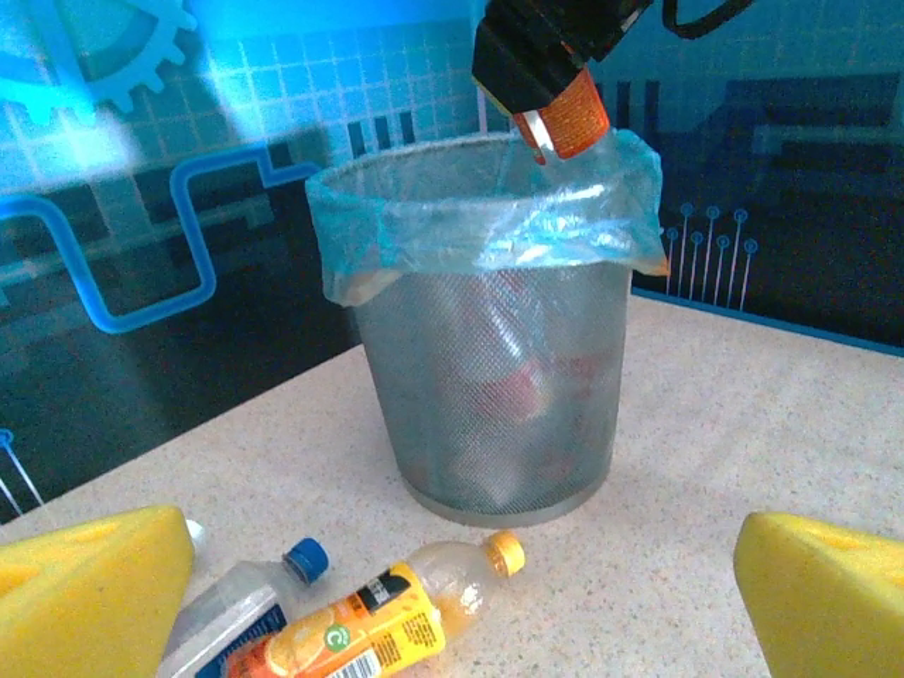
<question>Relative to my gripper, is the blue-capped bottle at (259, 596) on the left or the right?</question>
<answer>left</answer>
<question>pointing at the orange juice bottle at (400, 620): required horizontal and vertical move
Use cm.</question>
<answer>left by 3.6; down by 23.9</answer>
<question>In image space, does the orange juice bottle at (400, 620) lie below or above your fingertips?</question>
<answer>below</answer>
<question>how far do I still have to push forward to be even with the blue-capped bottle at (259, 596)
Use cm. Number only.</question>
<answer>18.3</answer>
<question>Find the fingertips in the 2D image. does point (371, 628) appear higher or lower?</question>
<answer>lower</answer>
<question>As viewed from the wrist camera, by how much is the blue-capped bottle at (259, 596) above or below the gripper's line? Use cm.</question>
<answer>down by 25.5</answer>
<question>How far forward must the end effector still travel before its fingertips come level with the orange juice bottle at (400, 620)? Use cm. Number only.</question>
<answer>15.6</answer>
